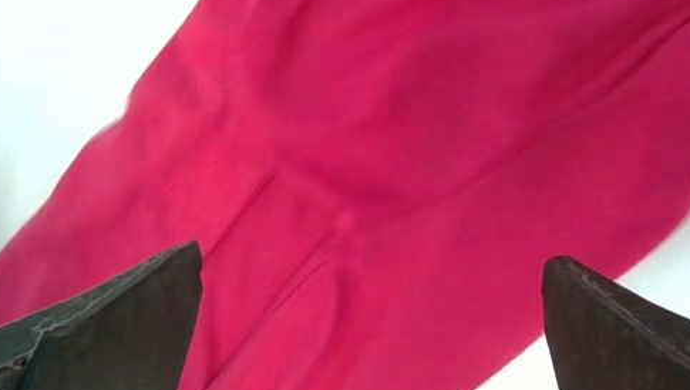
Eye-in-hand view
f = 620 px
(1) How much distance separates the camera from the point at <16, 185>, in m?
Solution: About 0.359m.
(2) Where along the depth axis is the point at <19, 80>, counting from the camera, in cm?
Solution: About 35.0cm.
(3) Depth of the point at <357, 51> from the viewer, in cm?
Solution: About 27.7cm.
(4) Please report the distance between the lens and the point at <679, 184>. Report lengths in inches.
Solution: About 9.3in.
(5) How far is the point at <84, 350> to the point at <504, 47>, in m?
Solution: About 0.212m.
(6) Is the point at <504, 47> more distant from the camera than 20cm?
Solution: Yes.
